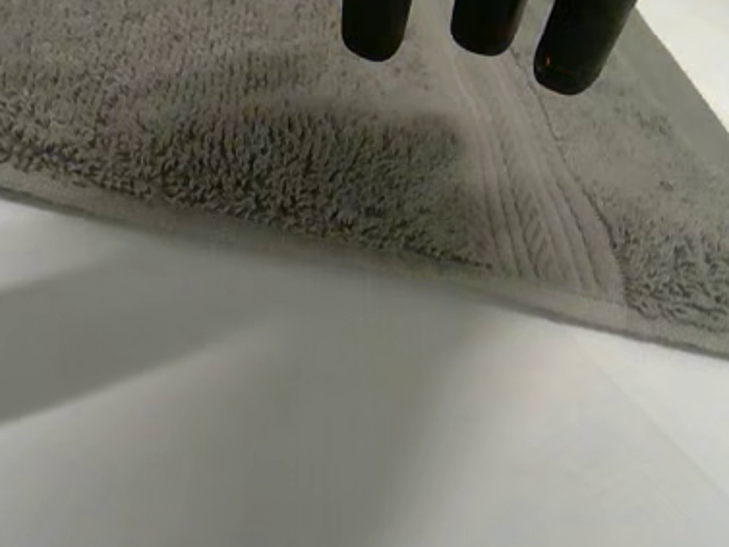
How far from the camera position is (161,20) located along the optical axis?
7.62 inches

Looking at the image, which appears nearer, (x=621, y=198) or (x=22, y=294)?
(x=22, y=294)

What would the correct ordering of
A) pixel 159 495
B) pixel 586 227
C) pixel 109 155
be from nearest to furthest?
pixel 159 495 < pixel 109 155 < pixel 586 227

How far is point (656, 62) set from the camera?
0.304 meters

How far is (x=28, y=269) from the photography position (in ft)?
0.412

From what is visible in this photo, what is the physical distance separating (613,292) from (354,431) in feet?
0.277

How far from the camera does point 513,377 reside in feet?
0.511

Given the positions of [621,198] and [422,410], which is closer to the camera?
[422,410]

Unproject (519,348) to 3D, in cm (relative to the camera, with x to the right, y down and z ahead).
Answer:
(3.1, 1.5, 16.2)

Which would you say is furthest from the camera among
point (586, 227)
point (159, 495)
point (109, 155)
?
point (586, 227)

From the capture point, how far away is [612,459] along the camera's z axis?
0.152 m

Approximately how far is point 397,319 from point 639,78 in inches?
7.13

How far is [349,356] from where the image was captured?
0.467 feet

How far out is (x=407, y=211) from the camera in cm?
17.8

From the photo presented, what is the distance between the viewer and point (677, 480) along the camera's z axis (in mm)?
154

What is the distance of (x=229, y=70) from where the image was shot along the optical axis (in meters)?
0.189

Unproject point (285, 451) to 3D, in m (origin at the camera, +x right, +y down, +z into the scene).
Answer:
(-0.013, 0.029, 0.124)

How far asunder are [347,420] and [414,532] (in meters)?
0.021

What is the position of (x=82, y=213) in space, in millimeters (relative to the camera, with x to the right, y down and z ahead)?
(-53, -11, 138)

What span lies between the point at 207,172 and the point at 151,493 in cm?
7.3

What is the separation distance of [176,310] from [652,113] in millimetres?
196

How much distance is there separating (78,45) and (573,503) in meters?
0.143

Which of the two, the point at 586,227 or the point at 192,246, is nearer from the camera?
the point at 192,246
